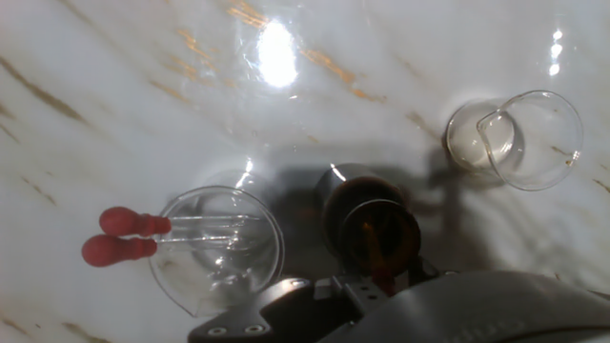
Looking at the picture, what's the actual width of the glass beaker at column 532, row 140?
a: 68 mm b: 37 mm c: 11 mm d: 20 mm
a
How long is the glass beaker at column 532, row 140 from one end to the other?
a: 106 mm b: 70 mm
a
